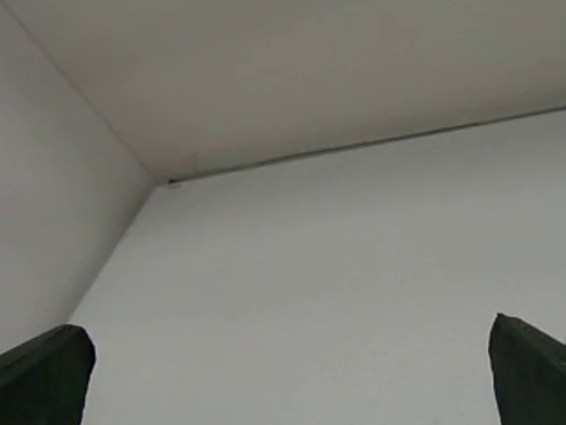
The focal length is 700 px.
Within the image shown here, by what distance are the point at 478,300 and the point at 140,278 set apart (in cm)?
56.0

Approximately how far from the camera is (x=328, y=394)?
0.737 m

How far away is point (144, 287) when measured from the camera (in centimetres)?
106.3

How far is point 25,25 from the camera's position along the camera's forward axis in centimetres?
116.1

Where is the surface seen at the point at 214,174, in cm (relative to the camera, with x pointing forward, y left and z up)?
(121.7, 11.6, 6.4)

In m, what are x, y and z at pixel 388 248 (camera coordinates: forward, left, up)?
(0.855, -0.130, -0.045)

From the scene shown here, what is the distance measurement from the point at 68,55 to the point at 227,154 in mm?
305

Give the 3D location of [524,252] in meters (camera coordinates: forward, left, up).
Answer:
(0.744, -0.261, -0.043)

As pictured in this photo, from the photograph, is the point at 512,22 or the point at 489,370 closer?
the point at 489,370

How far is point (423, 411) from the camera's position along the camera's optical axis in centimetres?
66.2

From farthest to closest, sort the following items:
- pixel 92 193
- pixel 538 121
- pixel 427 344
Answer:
pixel 92 193 → pixel 538 121 → pixel 427 344

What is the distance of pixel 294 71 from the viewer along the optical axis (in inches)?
40.47

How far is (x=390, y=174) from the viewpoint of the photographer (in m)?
0.964

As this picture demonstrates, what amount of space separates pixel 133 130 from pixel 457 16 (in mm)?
621

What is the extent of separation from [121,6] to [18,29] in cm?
22.4

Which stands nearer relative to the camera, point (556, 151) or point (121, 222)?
point (556, 151)

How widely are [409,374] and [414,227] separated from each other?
0.219 m

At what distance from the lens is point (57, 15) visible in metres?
1.115

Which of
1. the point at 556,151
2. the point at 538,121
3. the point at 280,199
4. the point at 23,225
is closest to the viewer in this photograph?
the point at 556,151

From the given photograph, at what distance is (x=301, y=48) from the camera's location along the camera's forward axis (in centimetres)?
99.3

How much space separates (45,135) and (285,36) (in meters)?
0.460

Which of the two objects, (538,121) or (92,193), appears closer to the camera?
(538,121)

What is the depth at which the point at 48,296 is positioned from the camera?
3.745 ft
